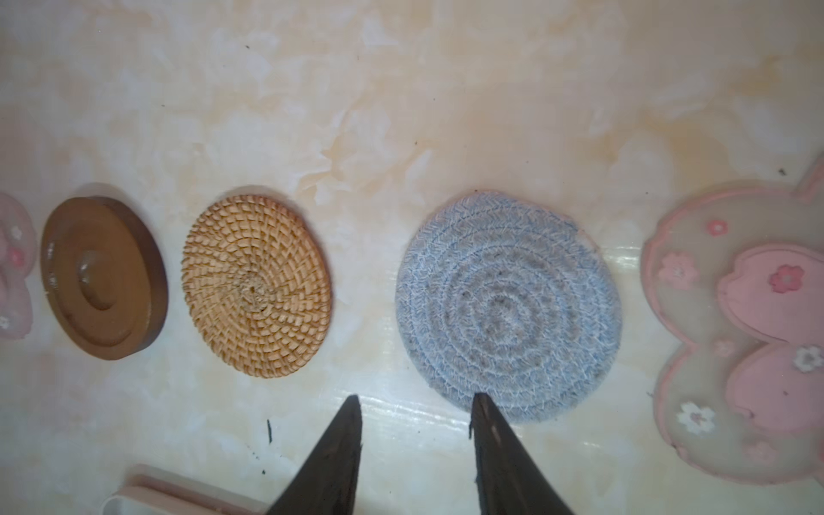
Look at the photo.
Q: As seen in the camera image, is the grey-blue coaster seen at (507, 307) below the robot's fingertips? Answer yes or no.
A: no
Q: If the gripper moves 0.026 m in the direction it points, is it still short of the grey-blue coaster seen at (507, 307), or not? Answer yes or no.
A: yes
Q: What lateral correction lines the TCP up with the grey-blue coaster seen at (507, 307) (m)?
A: right by 0.047 m
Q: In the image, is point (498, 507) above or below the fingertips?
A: below
